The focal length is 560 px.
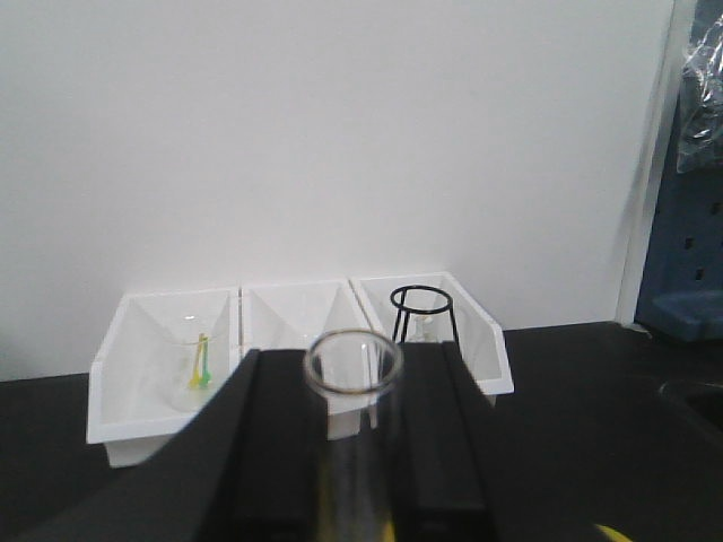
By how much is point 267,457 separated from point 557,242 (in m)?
0.87

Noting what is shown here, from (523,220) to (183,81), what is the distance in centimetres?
53.0

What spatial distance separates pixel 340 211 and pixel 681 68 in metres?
0.52

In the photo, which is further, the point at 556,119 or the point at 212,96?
the point at 556,119

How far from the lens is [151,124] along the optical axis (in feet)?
2.32

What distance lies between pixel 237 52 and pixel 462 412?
685 millimetres

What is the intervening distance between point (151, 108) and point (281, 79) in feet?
0.55

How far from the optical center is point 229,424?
0.09 meters

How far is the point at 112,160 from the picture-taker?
2.340ft

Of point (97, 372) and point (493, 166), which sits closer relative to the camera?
point (97, 372)

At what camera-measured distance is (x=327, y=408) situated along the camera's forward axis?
3.86 inches

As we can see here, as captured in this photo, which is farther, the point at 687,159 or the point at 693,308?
the point at 693,308

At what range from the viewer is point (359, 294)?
0.79 m

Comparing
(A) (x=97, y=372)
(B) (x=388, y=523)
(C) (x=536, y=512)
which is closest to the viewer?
(C) (x=536, y=512)

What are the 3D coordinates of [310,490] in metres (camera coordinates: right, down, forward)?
(-0.006, 0.034, 0.078)

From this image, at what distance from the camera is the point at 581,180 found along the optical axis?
0.86 meters

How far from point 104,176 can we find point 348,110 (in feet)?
1.08

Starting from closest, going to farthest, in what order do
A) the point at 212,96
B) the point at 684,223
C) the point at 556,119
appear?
the point at 212,96
the point at 556,119
the point at 684,223

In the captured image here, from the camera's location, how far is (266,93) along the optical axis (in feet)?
2.37

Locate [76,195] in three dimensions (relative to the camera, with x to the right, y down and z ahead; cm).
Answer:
(-35.1, -6.6, 71.8)

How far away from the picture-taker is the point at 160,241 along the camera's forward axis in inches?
29.93

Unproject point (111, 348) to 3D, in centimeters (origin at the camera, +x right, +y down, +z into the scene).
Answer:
(-27.4, 11.6, 64.3)

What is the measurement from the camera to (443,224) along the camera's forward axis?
83.9 centimetres
